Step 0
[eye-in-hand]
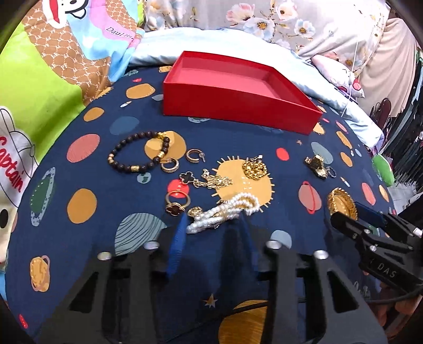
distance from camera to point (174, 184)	14cm
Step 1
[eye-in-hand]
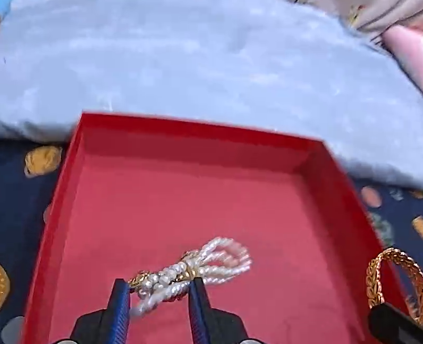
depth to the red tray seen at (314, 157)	33cm
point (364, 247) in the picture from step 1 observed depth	24cm
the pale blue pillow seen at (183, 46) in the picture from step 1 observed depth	47cm
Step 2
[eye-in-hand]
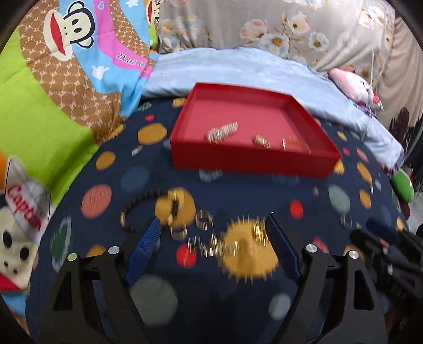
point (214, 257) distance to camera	14cm
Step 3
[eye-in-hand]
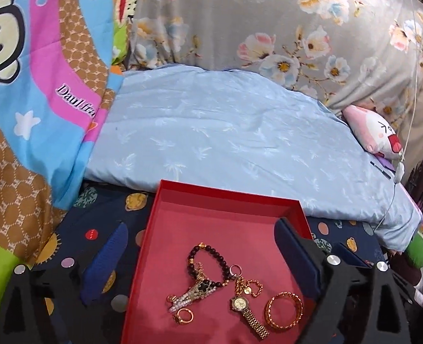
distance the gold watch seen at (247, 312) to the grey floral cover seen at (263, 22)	103cm
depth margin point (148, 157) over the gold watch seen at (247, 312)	14cm
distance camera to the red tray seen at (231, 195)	31cm
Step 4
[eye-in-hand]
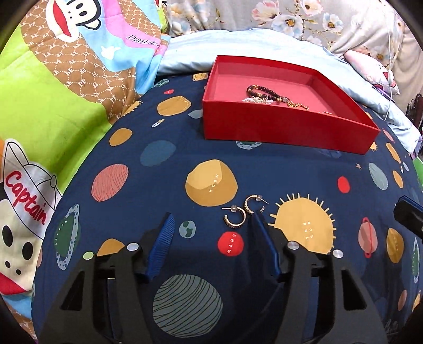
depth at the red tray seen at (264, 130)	16cm
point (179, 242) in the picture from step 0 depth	8cm
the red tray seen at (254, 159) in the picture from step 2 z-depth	19cm
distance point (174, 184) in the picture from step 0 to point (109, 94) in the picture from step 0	24cm
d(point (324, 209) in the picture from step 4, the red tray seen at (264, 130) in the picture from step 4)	10cm
